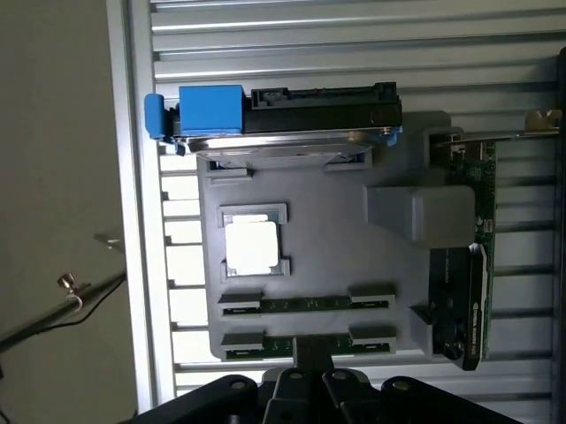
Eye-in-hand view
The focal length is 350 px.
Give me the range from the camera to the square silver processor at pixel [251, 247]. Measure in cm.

28.8 cm, roughly.

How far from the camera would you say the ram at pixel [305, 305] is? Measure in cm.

The camera is 29.2 cm from the ram at pixel [305, 305].

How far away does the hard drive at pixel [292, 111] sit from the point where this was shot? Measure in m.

Looks like 0.147 m.

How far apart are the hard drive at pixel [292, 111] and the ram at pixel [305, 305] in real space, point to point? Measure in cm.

~18.8 cm

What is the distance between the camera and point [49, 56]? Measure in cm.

Roughly 115.1 cm from the viewpoint.

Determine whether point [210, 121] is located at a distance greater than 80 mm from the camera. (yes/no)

yes

